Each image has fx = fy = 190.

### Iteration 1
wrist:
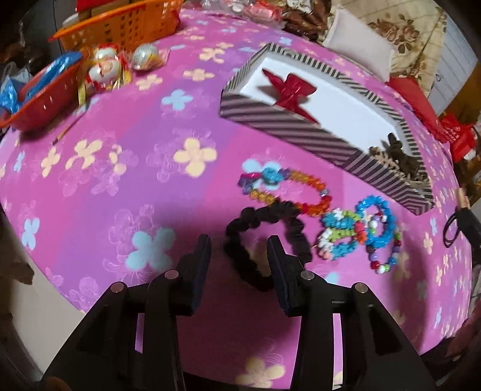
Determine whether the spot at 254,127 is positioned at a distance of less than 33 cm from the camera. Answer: Yes.

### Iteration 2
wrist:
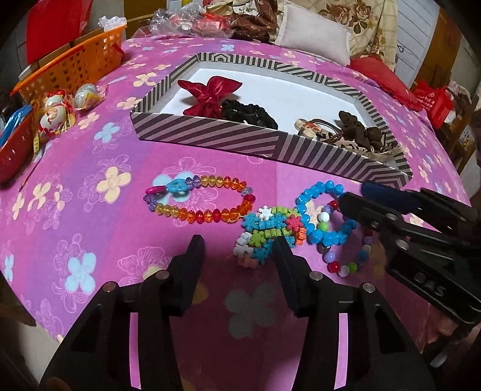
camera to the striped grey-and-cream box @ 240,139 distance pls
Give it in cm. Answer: 16.2 cm.
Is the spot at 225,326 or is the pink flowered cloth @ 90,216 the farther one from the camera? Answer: The pink flowered cloth @ 90,216.
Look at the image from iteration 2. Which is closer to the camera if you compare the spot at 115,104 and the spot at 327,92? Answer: The spot at 115,104.
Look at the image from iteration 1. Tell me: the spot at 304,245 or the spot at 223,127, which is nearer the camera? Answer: The spot at 304,245.
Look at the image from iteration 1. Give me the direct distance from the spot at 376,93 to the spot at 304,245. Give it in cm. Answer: 54.0 cm.
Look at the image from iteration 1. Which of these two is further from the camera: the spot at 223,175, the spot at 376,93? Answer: The spot at 376,93.
